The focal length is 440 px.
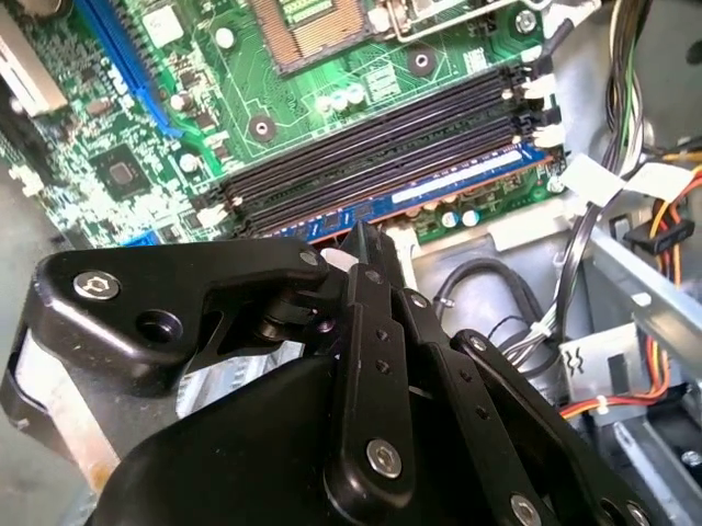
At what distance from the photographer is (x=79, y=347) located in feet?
0.208

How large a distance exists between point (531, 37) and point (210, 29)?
134 mm

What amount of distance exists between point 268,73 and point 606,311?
203 millimetres

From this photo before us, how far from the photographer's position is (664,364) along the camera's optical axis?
223 mm

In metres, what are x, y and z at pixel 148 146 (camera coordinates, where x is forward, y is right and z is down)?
(0.200, -0.093, -0.054)

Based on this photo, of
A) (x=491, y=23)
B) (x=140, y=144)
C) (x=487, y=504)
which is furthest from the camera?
(x=140, y=144)

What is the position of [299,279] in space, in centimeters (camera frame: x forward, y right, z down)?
(11.0, -1.3, 0.5)

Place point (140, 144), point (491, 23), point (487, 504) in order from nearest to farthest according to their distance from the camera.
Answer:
point (487, 504)
point (491, 23)
point (140, 144)

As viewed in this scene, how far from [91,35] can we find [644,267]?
24.1cm

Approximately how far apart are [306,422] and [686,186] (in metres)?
0.186

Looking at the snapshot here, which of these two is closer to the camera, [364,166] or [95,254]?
[95,254]

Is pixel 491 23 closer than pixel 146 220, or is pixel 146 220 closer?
pixel 491 23

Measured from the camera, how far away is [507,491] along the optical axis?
0.068 meters

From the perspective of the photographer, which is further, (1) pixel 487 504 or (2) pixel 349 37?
(2) pixel 349 37

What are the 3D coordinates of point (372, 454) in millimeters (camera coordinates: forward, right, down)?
(63, 3, 28)

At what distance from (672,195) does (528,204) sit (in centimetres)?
5.8

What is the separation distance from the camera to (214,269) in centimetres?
8.8

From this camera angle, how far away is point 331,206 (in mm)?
208

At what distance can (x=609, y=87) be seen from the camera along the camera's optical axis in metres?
0.196

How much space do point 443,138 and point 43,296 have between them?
17.0cm

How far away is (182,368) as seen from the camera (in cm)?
6.8

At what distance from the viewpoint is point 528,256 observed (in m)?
0.239

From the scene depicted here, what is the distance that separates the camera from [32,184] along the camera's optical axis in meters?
0.206
